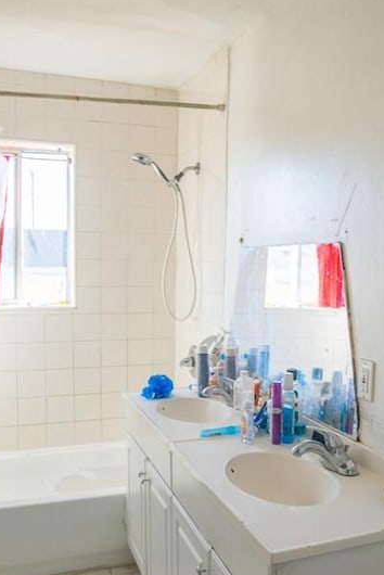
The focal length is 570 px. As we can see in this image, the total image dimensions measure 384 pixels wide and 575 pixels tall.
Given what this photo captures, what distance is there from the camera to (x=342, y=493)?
140 centimetres

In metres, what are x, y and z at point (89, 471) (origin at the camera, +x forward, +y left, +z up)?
(3.21, 0.58, -1.06)

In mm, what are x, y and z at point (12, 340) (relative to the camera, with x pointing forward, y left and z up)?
(3256, 1003, -304)

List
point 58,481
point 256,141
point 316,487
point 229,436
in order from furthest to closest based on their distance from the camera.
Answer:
point 58,481 > point 256,141 > point 229,436 > point 316,487

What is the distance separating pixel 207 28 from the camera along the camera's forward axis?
2.51 m

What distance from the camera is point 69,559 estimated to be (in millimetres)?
2522

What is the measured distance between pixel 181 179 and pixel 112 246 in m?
0.57

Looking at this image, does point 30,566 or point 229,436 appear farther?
point 30,566

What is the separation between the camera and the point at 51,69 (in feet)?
10.5

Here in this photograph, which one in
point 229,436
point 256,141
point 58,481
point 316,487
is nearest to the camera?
point 316,487

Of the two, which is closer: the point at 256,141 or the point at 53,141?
the point at 256,141

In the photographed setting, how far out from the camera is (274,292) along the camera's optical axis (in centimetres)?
217

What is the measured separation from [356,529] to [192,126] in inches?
99.8

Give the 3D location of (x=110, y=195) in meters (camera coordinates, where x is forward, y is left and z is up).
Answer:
(3.41, 0.47, 0.52)

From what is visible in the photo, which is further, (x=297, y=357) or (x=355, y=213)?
(x=297, y=357)

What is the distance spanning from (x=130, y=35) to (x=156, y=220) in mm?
1122

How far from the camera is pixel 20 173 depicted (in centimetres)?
338

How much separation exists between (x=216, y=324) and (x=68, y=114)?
1479 millimetres

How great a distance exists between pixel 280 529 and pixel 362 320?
69 centimetres

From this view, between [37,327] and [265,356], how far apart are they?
159 centimetres

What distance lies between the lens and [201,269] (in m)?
3.11

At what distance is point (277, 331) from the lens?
7.08ft

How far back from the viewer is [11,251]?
3378 mm
